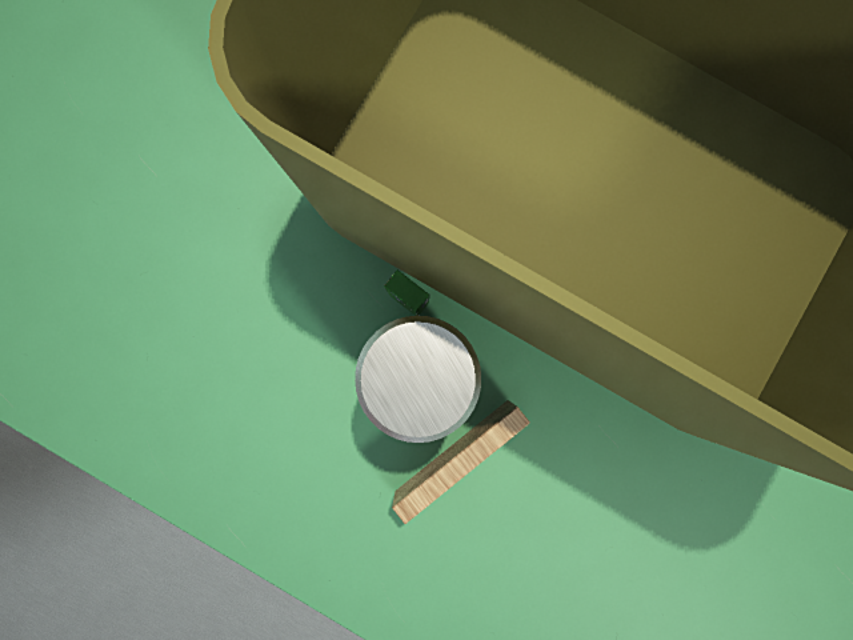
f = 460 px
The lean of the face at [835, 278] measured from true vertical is 0 degrees.
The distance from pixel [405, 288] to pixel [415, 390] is 7 centimetres.
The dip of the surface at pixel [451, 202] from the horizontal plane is 0 degrees.
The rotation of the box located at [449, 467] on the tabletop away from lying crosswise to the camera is 38 degrees.
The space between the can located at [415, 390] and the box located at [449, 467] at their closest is 3 centimetres.
